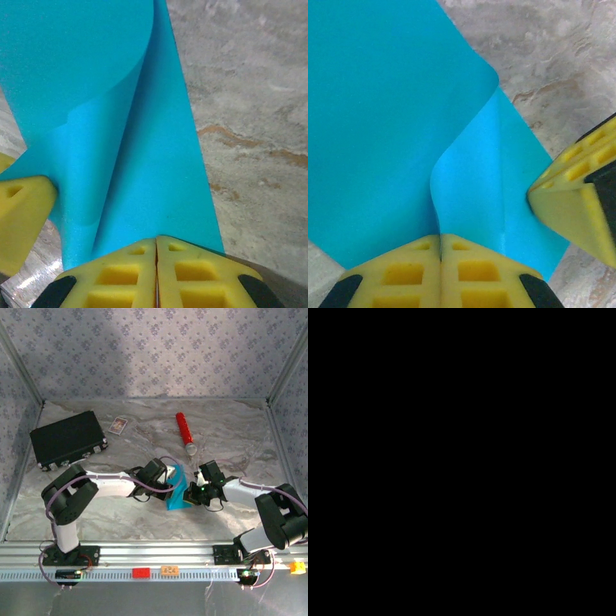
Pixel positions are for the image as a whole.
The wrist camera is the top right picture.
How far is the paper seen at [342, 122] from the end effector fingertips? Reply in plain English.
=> Measured at the fingertips, my distance to the paper seen at [342, 122] is 5.8 centimeters.
